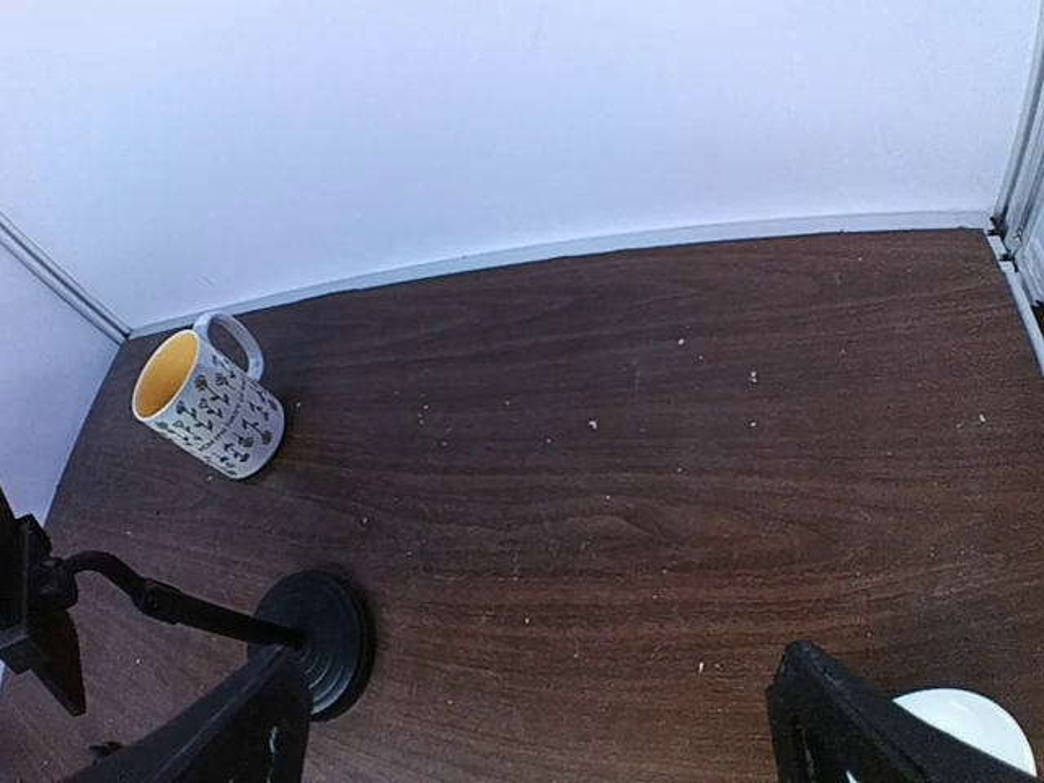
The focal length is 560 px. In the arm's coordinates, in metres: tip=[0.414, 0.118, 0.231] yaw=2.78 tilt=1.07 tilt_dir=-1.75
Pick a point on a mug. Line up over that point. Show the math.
Mug: pixel (212, 406)
Spot straight below the gripper: (668, 709)
Gap right in the picture ≈ -0.309 m
Gap up in the picture ≈ 0.209 m
Picture right, in the arm's axes = (cos(yaw), sin(yaw)) = (cos(2.78), sin(2.78)) = (-0.935, 0.354)
Picture up, in the arm's axes = (-sin(yaw), cos(yaw)) = (-0.354, -0.935)
Move = gap right × picture right + gap up × picture up = -0.309 × (-0.935, 0.354) + 0.209 × (-0.354, -0.935) = (0.215, -0.305) m
Target = tip + move = (0.414, 0.118) + (0.215, -0.305) = (0.629, -0.187) m
Length of the move = √(0.215² + (-0.305)²) = 0.373 m
Lined up already (within 0.02 m)? 0.373 ≥ 0.02, so no
